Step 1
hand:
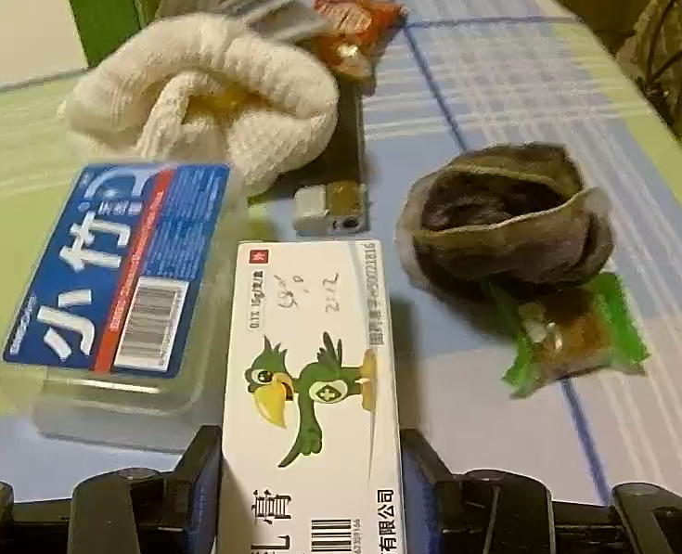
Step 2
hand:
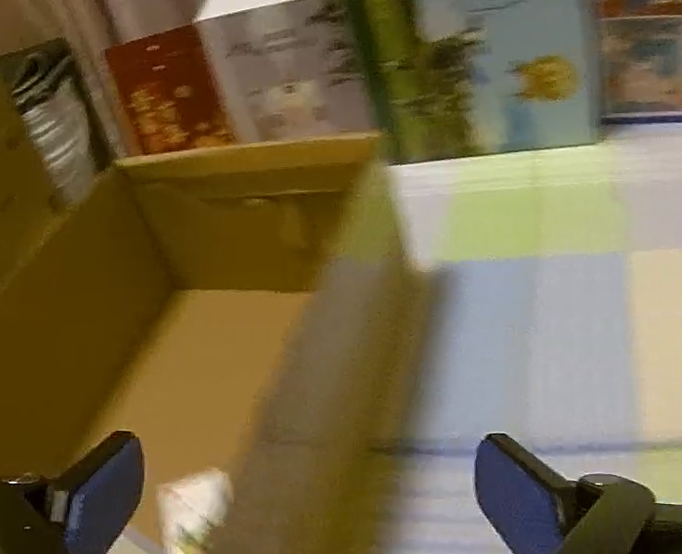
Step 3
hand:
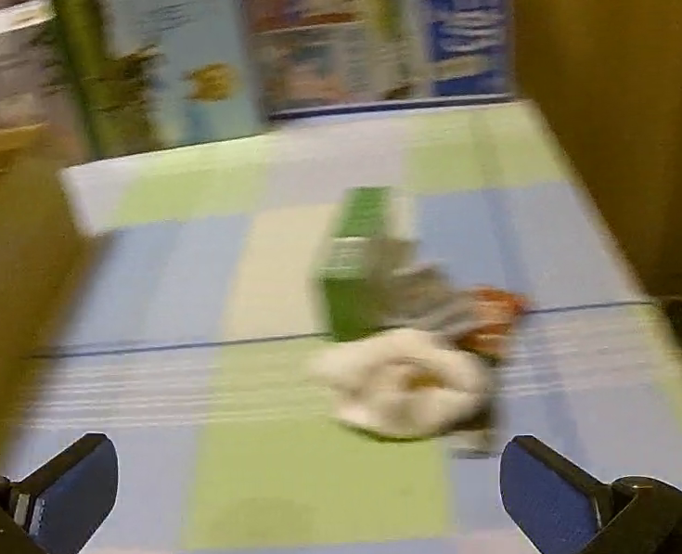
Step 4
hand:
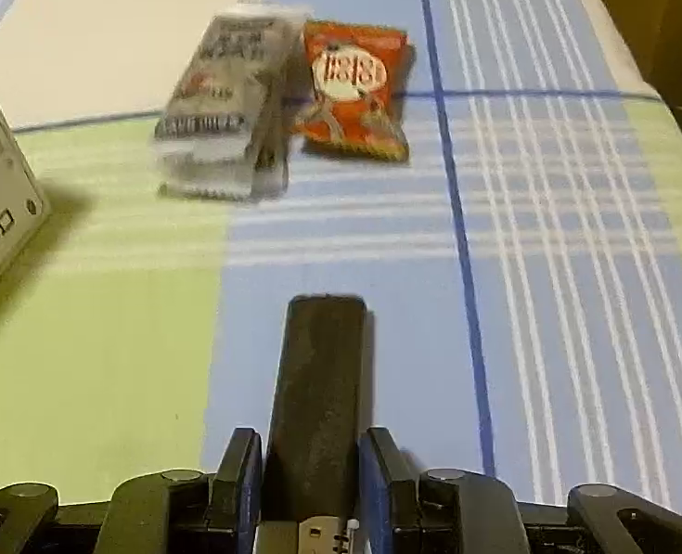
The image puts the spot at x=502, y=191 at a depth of 9.0 in.
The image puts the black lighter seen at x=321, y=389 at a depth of 6.2 in.
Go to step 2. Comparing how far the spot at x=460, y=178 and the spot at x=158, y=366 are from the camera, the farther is the spot at x=460, y=178.
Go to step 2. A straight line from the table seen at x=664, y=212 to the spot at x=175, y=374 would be 15.6 in long.
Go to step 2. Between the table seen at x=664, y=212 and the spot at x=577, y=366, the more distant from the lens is the table seen at x=664, y=212.
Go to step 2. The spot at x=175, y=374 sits 19.6 in from the camera.
